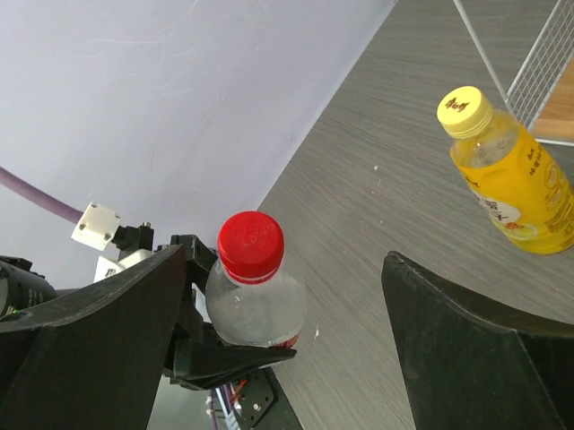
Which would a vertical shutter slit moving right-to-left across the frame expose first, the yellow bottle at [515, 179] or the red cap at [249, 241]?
the yellow bottle
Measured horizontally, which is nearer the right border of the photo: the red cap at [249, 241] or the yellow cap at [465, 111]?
the yellow cap
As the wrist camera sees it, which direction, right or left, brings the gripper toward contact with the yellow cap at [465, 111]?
right
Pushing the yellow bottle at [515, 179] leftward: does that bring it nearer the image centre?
yes
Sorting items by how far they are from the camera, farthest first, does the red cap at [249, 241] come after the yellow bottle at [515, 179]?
yes
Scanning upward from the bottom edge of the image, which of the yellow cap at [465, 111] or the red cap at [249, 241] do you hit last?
the yellow cap
